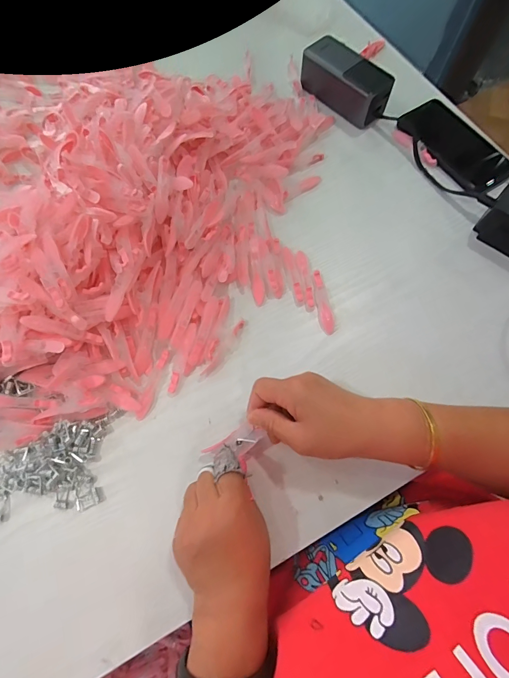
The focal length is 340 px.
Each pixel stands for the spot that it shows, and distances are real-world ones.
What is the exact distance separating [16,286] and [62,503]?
218 millimetres

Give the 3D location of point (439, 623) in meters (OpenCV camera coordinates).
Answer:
(0.109, 0.168, 0.200)

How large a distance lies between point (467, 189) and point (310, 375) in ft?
1.128

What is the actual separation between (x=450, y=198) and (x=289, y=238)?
21.7cm

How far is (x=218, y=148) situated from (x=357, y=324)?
28.8 centimetres

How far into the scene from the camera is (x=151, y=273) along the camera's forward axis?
1.215 feet

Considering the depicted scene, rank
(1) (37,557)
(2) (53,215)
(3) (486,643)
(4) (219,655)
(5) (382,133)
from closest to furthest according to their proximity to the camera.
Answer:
(3) (486,643)
(4) (219,655)
(1) (37,557)
(2) (53,215)
(5) (382,133)

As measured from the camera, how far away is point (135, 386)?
367mm

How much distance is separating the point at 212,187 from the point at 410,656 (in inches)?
18.01

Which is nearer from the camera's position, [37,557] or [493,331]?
[37,557]

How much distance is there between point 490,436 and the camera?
10.40 inches

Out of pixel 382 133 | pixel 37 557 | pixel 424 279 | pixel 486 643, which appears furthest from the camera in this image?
pixel 382 133

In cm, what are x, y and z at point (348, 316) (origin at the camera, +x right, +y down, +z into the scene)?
(10.8, -2.6, 38.8)

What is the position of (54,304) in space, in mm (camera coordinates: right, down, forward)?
(-197, -34, 334)

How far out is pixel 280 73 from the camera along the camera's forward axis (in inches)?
20.35

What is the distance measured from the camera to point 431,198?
43.6cm

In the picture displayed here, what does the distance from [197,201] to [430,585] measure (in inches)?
16.25

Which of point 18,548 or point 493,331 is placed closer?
point 18,548

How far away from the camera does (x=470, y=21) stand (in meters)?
1.054

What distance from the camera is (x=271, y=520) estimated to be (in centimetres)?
32.2

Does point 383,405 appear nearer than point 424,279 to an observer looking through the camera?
Yes

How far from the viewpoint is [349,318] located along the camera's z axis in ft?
1.272

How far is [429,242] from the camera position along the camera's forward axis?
41.8 cm
